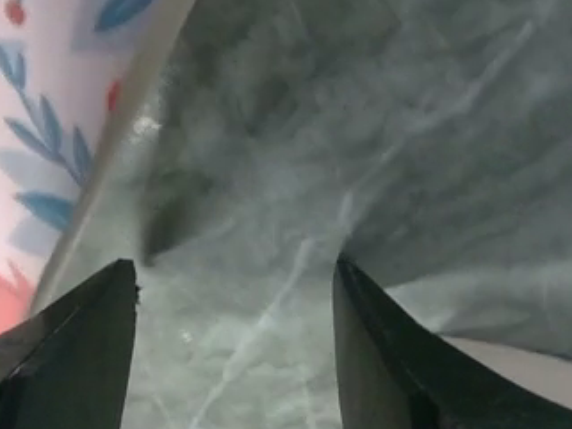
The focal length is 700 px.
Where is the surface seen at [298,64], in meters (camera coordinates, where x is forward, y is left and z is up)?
(0.120, -0.002, 0.026)

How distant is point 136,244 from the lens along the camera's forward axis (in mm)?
155

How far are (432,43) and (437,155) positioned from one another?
22 mm

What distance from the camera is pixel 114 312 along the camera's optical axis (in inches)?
4.96

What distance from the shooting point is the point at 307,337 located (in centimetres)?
16.6

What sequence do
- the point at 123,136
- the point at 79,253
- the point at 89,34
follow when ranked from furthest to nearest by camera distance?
1. the point at 79,253
2. the point at 123,136
3. the point at 89,34

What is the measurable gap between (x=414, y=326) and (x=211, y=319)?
0.072 metres

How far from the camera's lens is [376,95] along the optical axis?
0.121 meters

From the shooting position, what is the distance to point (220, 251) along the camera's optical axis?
15.2cm

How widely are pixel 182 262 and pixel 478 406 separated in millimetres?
92

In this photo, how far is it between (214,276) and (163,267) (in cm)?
1.2

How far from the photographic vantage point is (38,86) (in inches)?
4.46

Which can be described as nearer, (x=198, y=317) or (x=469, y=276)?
(x=469, y=276)

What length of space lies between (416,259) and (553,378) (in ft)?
0.135

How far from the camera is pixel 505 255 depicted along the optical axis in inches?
5.54

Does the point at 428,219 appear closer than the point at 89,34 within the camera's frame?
No

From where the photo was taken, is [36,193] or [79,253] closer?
[36,193]

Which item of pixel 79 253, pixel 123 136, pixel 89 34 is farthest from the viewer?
pixel 79 253

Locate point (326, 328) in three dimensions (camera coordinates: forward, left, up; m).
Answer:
(0.163, -0.009, -0.026)

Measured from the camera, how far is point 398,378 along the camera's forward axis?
3.38 inches

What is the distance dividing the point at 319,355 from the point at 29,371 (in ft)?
0.311

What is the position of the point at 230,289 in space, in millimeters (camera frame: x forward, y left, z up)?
(160, 13, -17)

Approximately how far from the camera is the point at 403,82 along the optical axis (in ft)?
0.391
